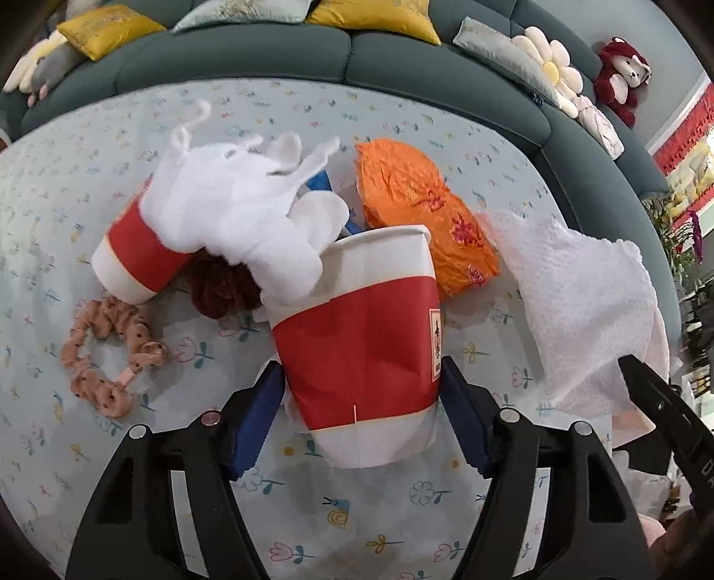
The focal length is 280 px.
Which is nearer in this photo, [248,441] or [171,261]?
[248,441]

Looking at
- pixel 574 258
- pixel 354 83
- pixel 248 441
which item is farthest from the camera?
pixel 354 83

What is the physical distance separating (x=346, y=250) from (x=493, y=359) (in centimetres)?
13.5

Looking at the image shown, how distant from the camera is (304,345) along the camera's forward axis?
102 millimetres

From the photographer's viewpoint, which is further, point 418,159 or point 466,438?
point 418,159

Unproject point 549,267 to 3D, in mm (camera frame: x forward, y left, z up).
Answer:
(127, -107, 13)

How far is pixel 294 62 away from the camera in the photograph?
49.6cm

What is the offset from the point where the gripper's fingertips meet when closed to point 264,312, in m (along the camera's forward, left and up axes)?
(0.012, 0.050, 0.022)

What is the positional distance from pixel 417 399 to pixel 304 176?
103 mm

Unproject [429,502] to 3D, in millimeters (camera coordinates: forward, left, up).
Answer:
(121, -42, -124)

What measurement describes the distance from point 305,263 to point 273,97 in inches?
10.57

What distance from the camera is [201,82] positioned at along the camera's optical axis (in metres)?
0.238

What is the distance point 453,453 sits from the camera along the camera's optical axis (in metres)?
0.137

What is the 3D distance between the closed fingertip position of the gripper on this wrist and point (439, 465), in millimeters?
83

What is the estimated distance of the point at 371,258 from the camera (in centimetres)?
9.8

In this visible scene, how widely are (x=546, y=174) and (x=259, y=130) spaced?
0.868 meters

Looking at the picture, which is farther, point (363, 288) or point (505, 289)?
point (505, 289)

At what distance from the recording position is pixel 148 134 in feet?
0.608

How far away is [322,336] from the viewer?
0.328 feet

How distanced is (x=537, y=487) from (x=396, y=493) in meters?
0.122

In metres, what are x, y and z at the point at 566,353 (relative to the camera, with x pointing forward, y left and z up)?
(0.118, -0.116, -0.035)

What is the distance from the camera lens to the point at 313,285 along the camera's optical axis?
0.094m

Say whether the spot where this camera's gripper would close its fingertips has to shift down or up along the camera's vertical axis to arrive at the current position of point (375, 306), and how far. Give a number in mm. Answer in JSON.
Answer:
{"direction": "up", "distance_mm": 29}

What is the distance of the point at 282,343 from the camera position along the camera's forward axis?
107 millimetres

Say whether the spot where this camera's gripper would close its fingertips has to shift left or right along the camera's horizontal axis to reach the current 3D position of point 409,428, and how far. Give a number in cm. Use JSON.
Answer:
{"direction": "right", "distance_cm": 2.0}

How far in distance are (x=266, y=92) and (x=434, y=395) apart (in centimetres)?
33.5

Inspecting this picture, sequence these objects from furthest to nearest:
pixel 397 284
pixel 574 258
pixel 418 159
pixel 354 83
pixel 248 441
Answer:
1. pixel 354 83
2. pixel 418 159
3. pixel 574 258
4. pixel 397 284
5. pixel 248 441
